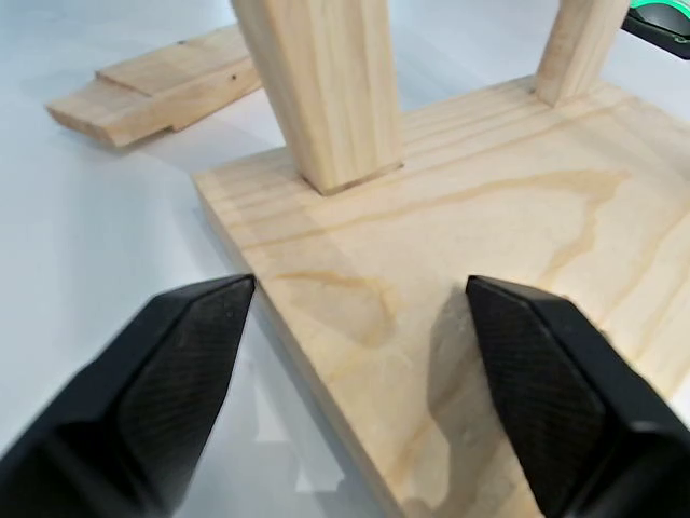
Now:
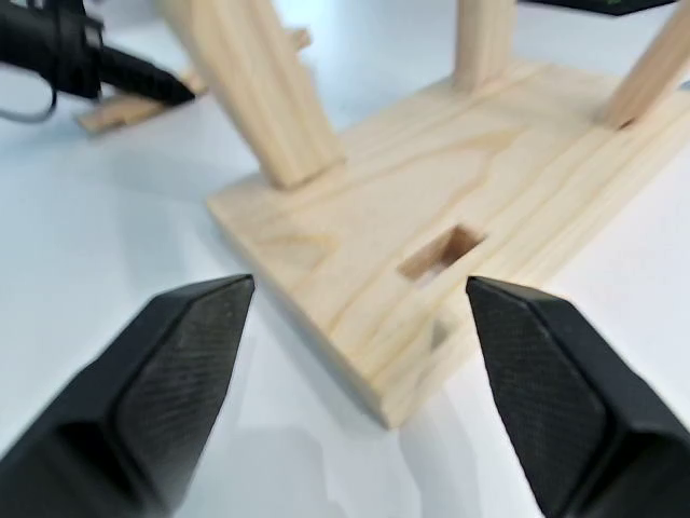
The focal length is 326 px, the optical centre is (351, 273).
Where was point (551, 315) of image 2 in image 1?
on the gripper
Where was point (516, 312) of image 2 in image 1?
on the gripper
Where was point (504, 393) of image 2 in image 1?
on the gripper
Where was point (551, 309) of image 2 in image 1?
on the gripper
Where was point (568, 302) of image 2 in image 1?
on the gripper
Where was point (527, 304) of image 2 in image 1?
on the gripper
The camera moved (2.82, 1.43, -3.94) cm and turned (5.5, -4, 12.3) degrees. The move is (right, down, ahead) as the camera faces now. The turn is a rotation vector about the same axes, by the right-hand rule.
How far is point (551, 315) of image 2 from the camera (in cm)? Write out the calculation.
In image 1: it moves with the camera, so can't triangulate
Depth by eye: about 6.6 cm
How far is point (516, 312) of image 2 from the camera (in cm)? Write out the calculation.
In image 1: it moves with the camera, so can't triangulate
Depth by eye: about 7.3 cm
